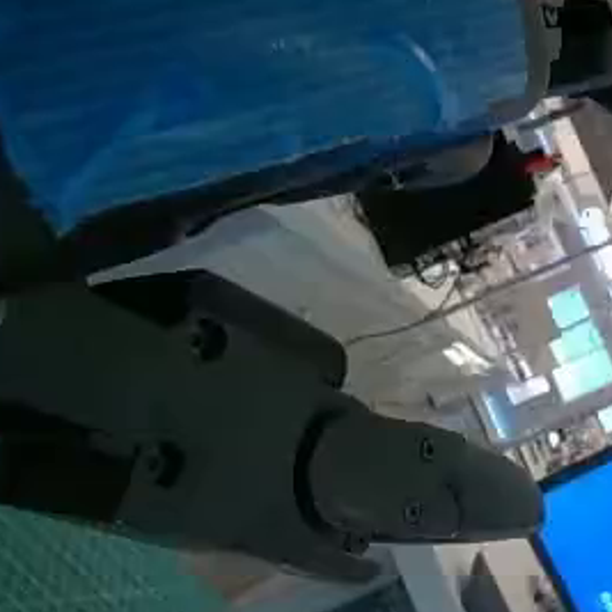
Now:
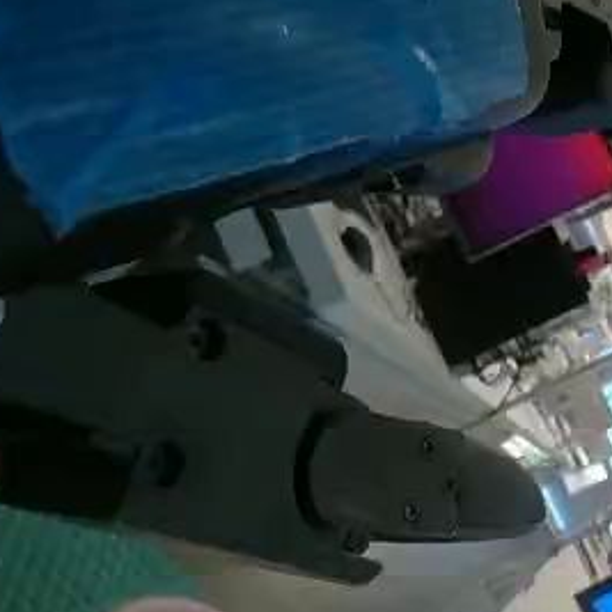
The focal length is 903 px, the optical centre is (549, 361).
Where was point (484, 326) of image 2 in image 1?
[426, 226]
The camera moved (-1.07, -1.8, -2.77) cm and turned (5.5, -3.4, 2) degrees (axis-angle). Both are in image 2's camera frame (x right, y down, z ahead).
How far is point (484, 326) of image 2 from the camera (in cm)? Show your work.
In image 1: (426, 226)
Lens distortion: small
Corrected for the turn = (426, 226) rotated by (-5.5, 3.4, -2) degrees = (478, 318)
Disparity in y = 318 - 326 = -8 px, too small to triangulate
Depth ~ 202.8 cm
